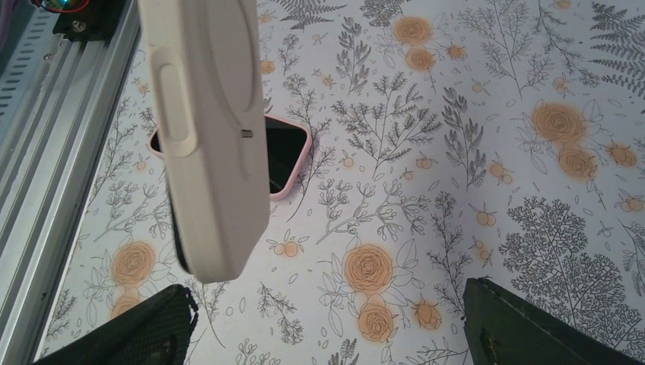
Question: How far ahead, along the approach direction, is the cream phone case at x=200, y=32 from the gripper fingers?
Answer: 23 millimeters

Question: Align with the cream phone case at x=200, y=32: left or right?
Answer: Left

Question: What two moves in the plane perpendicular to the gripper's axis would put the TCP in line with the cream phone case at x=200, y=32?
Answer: 35 millimeters to the left / 71 millimeters up

